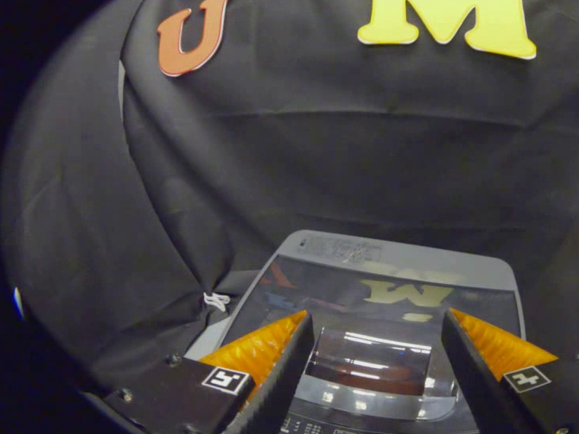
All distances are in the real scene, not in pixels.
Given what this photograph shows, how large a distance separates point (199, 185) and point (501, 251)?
20.73 inches

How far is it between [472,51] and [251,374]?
14.00 inches

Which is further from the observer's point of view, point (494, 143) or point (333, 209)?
point (333, 209)

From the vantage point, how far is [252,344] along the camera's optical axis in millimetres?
111

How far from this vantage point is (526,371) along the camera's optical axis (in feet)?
0.140

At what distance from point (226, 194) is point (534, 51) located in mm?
512

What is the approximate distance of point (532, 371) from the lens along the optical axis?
0.040 metres

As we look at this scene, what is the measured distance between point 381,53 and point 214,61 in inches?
9.02

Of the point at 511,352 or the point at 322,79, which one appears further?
the point at 322,79

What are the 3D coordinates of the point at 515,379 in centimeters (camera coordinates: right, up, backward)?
(6.6, -6.6, -4.2)

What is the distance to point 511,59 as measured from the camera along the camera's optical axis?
5.76 inches

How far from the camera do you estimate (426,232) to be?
341mm

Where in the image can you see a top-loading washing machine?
[373, 339]

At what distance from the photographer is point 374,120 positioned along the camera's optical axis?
274 millimetres

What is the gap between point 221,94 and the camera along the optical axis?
0.323 metres

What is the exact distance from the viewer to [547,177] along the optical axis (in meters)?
0.210

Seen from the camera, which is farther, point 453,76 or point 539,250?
point 539,250

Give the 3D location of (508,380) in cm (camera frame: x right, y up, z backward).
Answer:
(6.4, -6.6, -4.3)
